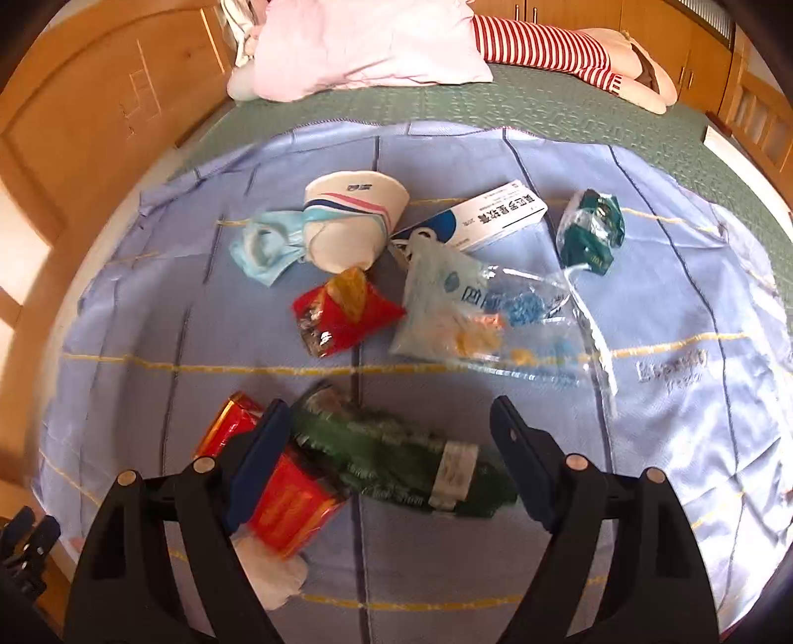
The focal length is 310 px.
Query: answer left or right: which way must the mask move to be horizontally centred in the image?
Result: right
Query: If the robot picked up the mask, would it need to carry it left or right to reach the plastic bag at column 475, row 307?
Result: right
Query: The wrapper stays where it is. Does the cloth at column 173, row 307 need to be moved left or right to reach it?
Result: right
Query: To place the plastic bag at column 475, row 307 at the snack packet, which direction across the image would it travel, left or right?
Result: left
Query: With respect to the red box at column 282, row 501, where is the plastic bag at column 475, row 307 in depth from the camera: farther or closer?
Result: farther
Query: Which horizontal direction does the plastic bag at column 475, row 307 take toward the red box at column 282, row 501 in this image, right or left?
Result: left
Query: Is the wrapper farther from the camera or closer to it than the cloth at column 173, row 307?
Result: closer
